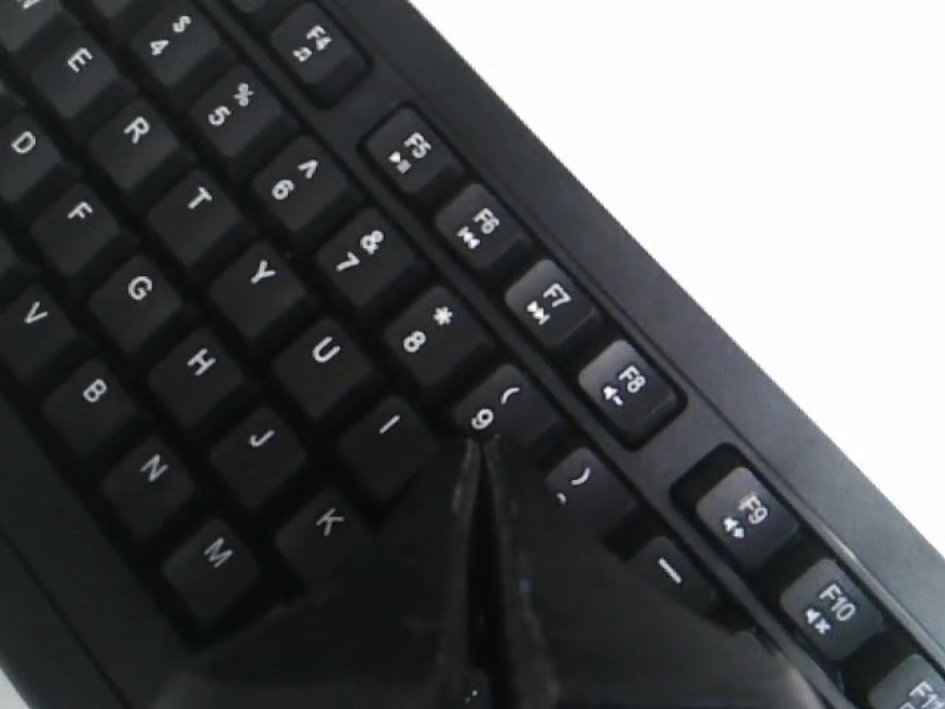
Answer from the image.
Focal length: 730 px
Along the gripper frame's vertical axis, how far is the keyboard near (297, 262) from where the gripper points? (in centimetres) Answer in a sentence.
The TCP, moving up or down in the tool frame to center on the keyboard near (297, 262), needs to go 3.7 centimeters up.
Looking at this photo, what's the depth of the keyboard near (297, 262)? (in centimetres) Answer in a sentence.
The keyboard near (297, 262) is at a depth of 13.6 centimeters.
Is the keyboard near (297, 262) left or right of the gripper, and by how much? (in centimetres) Answer in a sentence.
The sideways correction needed to align the end effector with the keyboard near (297, 262) is 3.4 centimeters to the left.
